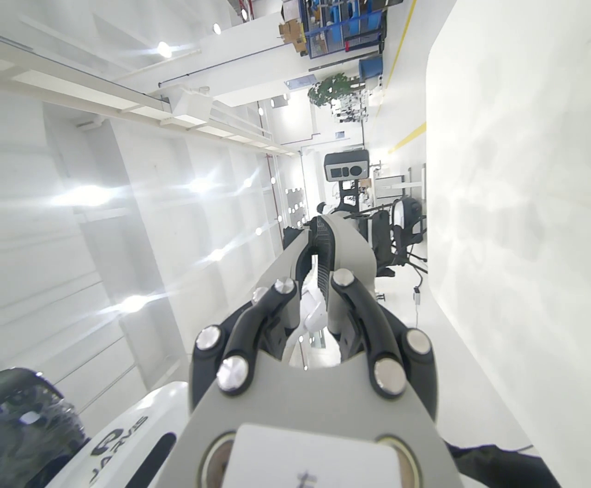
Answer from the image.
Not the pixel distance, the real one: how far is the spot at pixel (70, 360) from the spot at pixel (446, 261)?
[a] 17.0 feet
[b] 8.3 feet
[a] 17.0 feet
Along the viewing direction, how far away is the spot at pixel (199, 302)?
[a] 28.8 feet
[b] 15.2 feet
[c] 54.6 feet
[b] 15.2 feet
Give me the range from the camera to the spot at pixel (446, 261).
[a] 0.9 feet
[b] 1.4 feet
[b] 1.4 feet
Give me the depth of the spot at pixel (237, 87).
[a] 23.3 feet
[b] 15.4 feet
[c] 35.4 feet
[b] 15.4 feet
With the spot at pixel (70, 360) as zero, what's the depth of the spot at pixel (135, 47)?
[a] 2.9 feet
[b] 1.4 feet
[a] 2.9 feet
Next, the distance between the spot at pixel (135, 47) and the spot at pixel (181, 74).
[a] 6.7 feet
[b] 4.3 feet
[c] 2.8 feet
[c] 2.8 feet
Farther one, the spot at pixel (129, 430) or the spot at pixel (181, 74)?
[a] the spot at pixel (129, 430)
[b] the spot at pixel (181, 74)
[b] the spot at pixel (181, 74)
